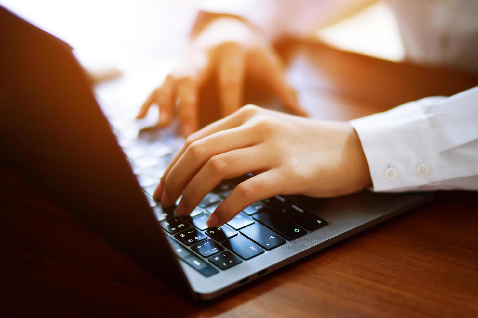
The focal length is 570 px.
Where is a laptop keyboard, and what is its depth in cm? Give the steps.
Location: (193, 227)
Opposite edges: (105, 110), (275, 248)
Size in the image = sqrt((275 - 105)^2 + (248 - 110)^2) = 219 px
True size ≈ 17.0 cm
Depth = focal length * true size / size in the image = 570 * 17.0 / 219 = 44.2 cm
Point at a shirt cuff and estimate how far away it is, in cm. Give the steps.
Location: (399, 148)
Opposite edges: (388, 110), (411, 189)
Size in the image = sqrt((411 - 388)^2 + (189 - 110)^2) = 82 px
True size ≈ 7.2 cm
Depth = focal length * true size / size in the image = 570 * 7.2 / 82 = 50.0 cm
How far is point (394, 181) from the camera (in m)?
0.49
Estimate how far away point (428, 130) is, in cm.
50.0
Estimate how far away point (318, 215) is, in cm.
45.4
